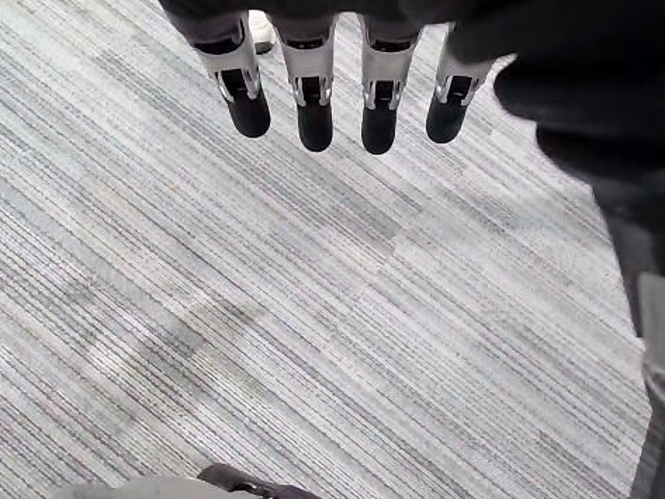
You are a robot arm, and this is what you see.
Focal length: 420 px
**Where along the depth axis is point 279,319, counting from the camera (mm)?**
574 millimetres

**From where this photo was taken, how far away is point 471,453 (mm)?**
537 millimetres

**Looking at this photo, what's the depth of point 561,345 (mm)?**
605 millimetres

**Can you tell how far point 395,321 is from the camera (mm)?**
592 millimetres

**Q: distance between point 630,475 and point 279,319 (mm)?**
518 millimetres

**How far apart are point 567,412 and point 561,345 in real space, point to point (mm)?**
93 millimetres

**What's the camera's distance to point 630,475 (mm)?**
551 millimetres

**Let me know the depth of point 567,412. Answer in mm.**
570 millimetres

